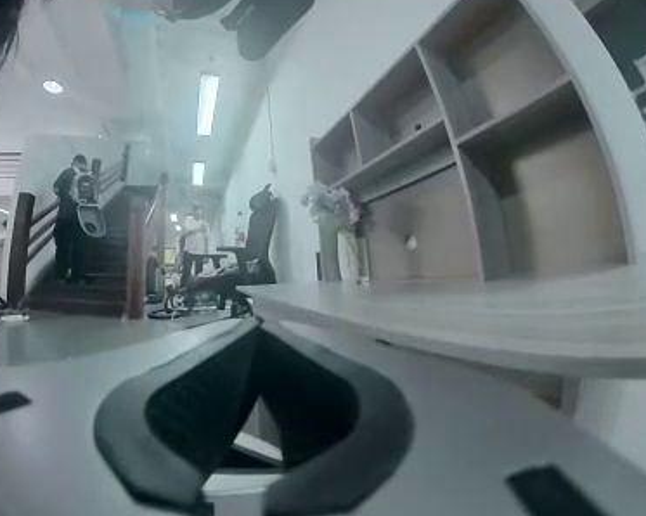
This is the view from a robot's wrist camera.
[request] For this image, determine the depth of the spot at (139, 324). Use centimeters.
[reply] 205.7
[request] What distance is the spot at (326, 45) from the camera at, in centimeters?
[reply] 109.0
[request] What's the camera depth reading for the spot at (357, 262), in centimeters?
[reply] 95.7
